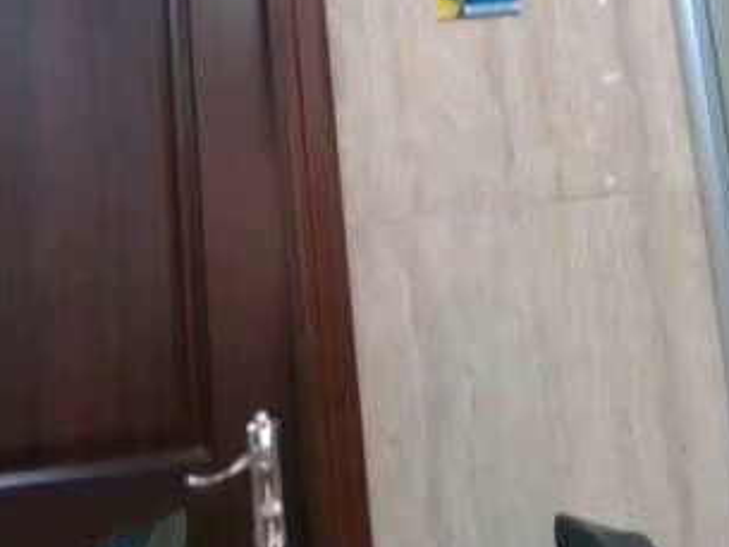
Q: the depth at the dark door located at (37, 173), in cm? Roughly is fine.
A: 111 cm
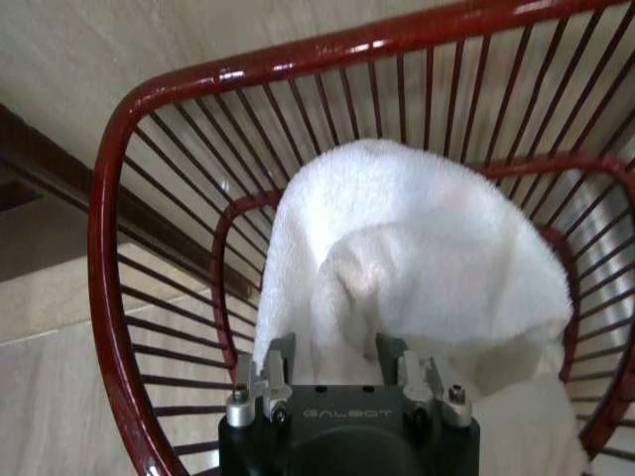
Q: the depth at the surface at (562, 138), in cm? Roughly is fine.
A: 27 cm
